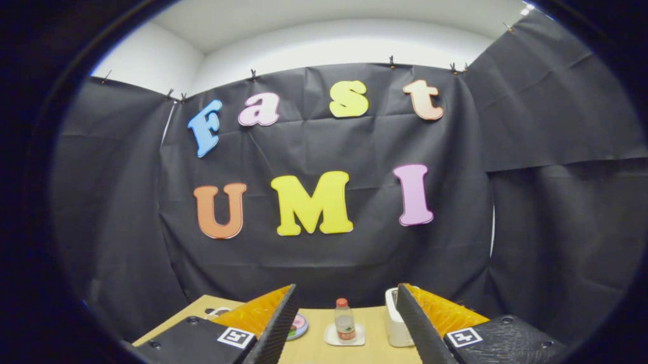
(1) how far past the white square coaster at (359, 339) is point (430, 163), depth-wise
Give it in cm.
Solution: 38.6
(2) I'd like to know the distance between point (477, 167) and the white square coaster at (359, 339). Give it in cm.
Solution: 98.1
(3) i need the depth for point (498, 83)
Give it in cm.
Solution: 53.5
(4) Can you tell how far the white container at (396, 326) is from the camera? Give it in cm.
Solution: 37.6
